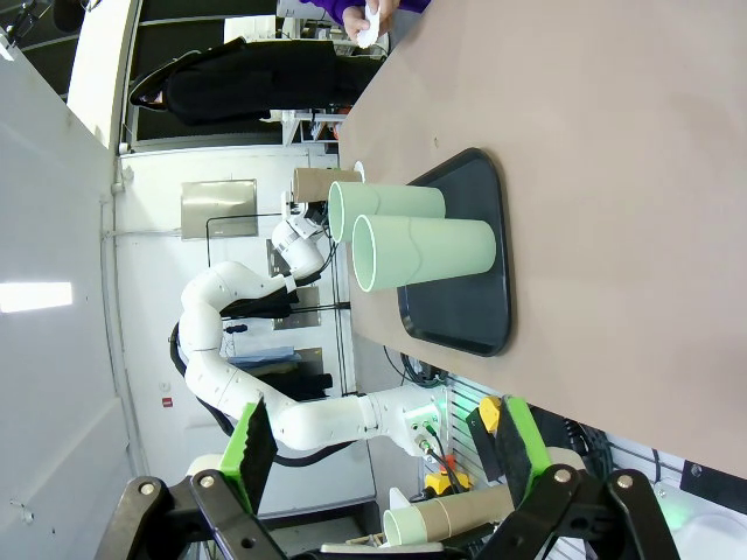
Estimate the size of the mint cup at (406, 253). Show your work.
Physical span ~ 17.2 cm
Edge pixels: (353, 253), (495, 253)
Apparent span = 495 - 353 = 142 px
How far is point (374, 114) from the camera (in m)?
0.863
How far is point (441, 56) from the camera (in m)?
0.556
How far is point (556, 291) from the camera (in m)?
0.402
